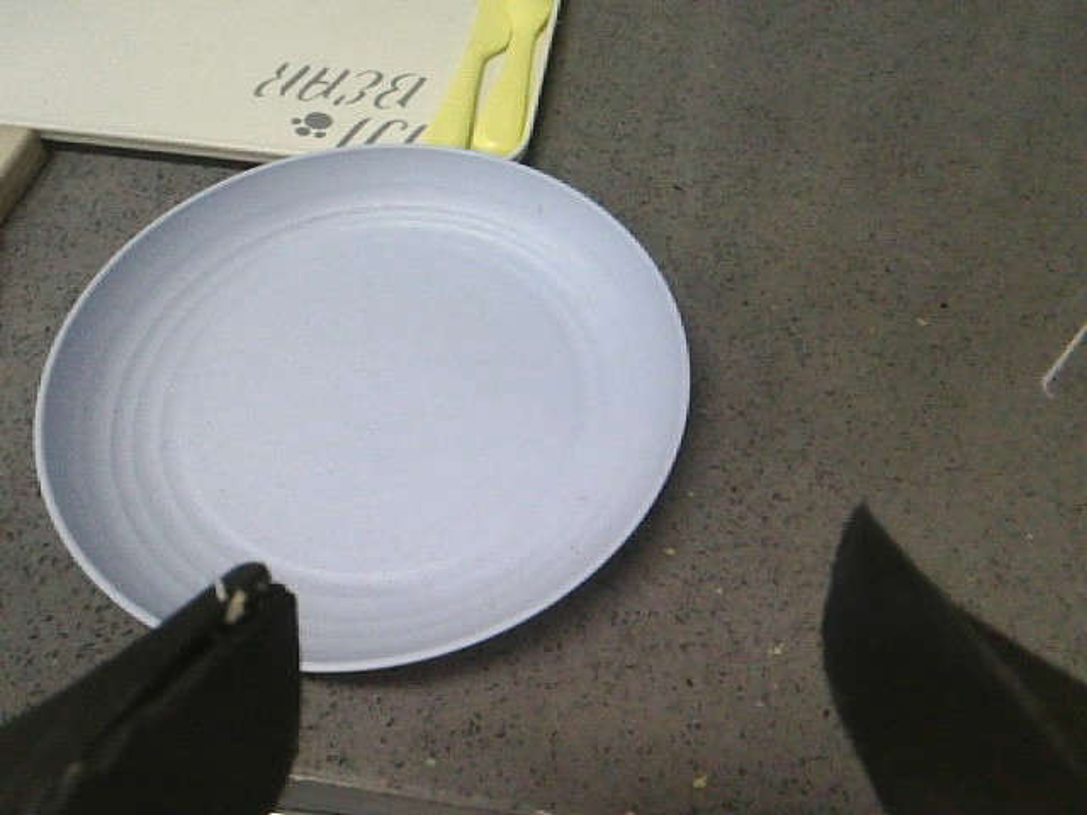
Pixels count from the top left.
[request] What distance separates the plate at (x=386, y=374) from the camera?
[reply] Roughly 33.0cm from the viewpoint.
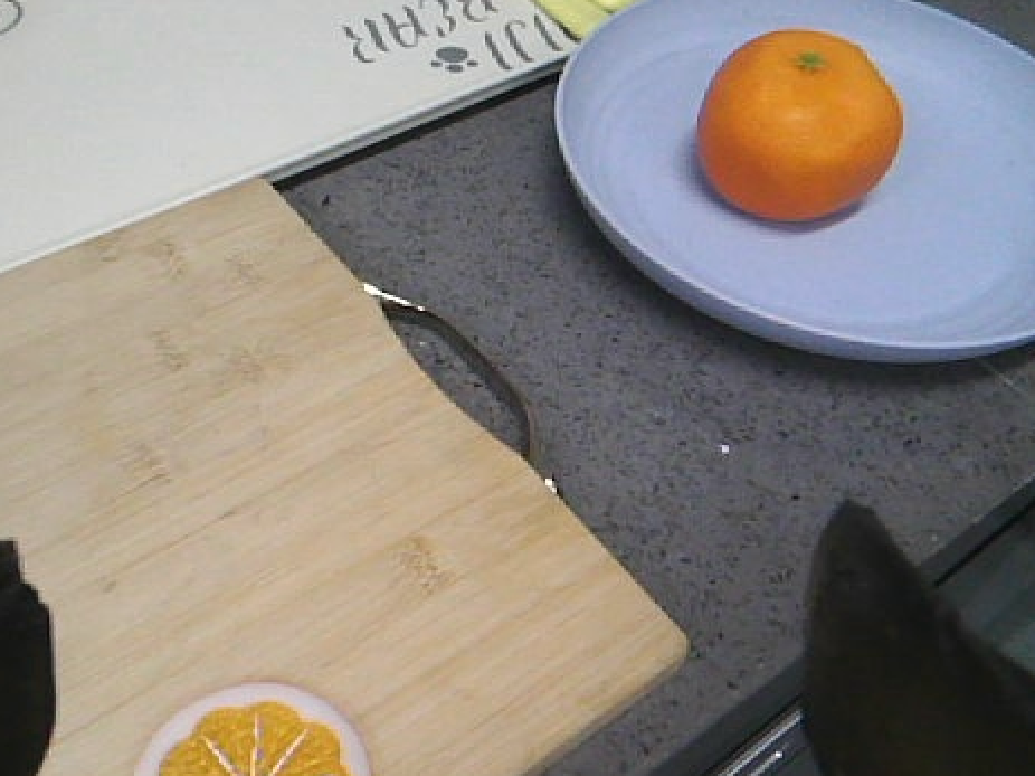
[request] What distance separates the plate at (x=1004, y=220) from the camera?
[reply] Roughly 44.7cm from the viewpoint.
